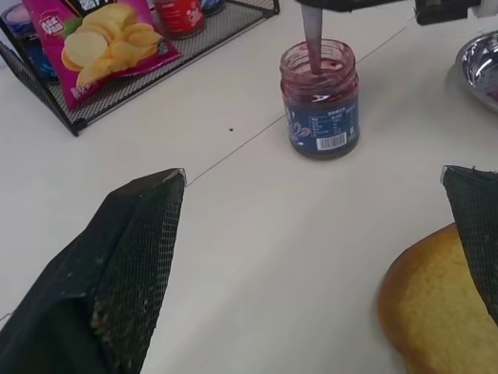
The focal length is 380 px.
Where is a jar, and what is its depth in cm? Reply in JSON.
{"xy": [321, 97], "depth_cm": 26.6}
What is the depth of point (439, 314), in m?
0.191
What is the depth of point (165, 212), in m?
0.086
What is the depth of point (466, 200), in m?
0.088
